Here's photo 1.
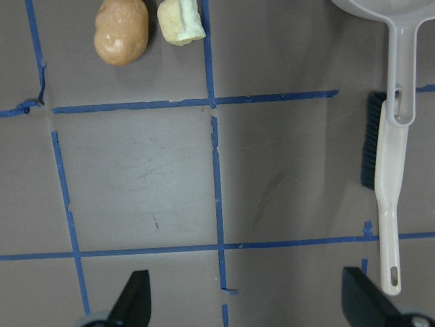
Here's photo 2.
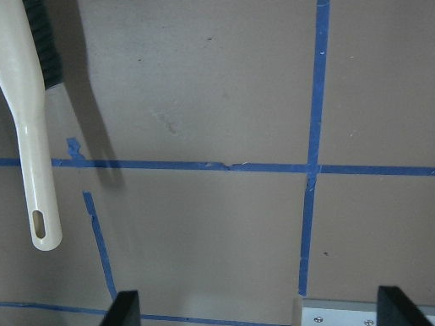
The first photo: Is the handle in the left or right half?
Right

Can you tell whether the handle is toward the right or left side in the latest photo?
Left

